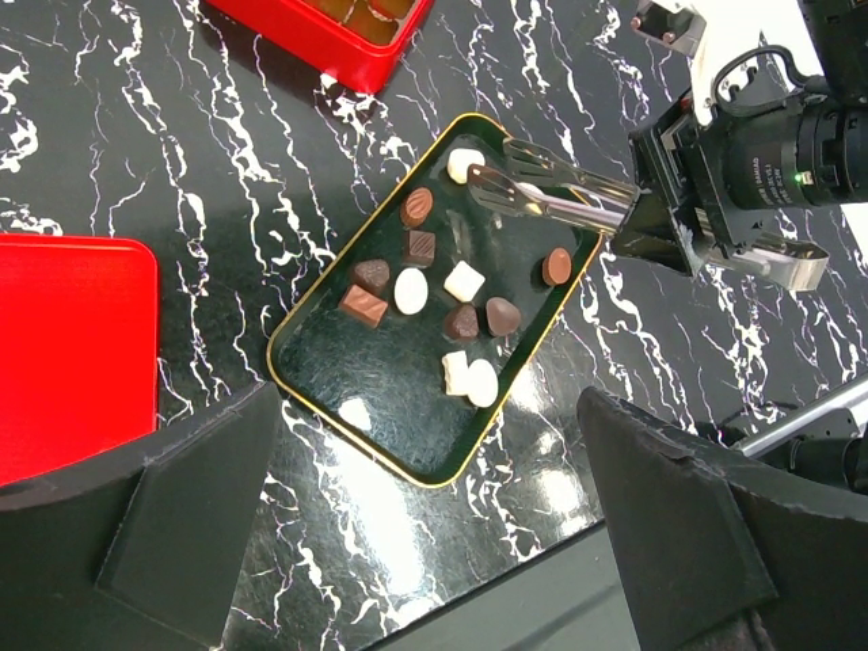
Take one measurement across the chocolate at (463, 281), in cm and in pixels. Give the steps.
Real span ≈ 3.1 cm
Opposite edges: (453, 296), (474, 268)
Apparent span = sqrt((474 - 453)^2 + (296 - 268)^2) = 35 px
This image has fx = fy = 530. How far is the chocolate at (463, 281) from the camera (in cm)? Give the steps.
Depth = focal length * real span / apparent span = 530 * 3.1 / 35 = 46.9 cm
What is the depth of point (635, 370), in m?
0.525
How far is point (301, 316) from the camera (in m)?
0.419
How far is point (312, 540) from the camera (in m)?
0.396
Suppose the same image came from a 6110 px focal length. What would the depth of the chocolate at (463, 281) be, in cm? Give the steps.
Depth = focal length * real span / apparent span = 6110 * 3.1 / 35 = 541.2 cm
